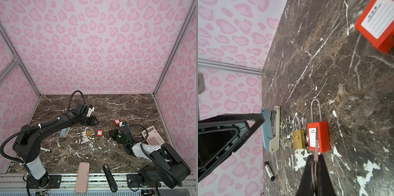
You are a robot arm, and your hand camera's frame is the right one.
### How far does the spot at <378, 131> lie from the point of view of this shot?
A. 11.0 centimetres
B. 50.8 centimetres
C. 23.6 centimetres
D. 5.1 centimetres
A

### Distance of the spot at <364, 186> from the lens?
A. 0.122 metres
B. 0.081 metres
A

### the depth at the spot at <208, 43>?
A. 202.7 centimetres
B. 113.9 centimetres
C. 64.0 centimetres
C

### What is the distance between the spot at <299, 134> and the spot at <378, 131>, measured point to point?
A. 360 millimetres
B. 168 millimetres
B

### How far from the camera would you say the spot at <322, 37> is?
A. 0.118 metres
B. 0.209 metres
B

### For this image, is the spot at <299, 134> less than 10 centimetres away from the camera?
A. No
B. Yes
A

